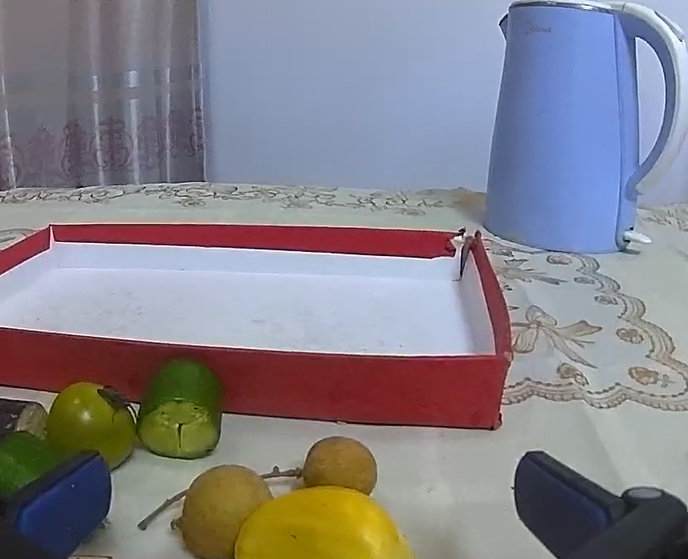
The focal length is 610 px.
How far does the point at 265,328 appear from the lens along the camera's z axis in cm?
35.0

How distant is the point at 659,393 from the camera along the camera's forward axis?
0.287 metres

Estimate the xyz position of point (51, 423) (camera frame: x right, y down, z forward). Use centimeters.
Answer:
(-10.8, 5.3, 20.5)

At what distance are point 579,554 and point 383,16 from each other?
4.308 ft

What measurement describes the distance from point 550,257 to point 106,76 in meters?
1.148

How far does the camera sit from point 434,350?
12.93 inches

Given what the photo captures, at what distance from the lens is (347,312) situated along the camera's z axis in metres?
0.374

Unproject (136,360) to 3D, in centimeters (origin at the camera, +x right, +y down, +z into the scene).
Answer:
(-9.0, 3.5, 25.4)

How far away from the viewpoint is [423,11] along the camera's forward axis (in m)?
1.197

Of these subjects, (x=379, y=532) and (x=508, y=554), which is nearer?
(x=379, y=532)

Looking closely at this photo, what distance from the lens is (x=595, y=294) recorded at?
41.9 cm

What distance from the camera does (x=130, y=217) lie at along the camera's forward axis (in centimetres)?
61.0

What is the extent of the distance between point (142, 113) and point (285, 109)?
0.348 metres

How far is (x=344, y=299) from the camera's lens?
0.393m

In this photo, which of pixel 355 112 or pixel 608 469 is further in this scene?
pixel 355 112

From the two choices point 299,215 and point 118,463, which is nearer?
point 118,463

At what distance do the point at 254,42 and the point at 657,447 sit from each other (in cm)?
135.3

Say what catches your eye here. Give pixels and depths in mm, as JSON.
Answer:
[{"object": "blue kettle", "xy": [569, 130], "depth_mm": 513}]
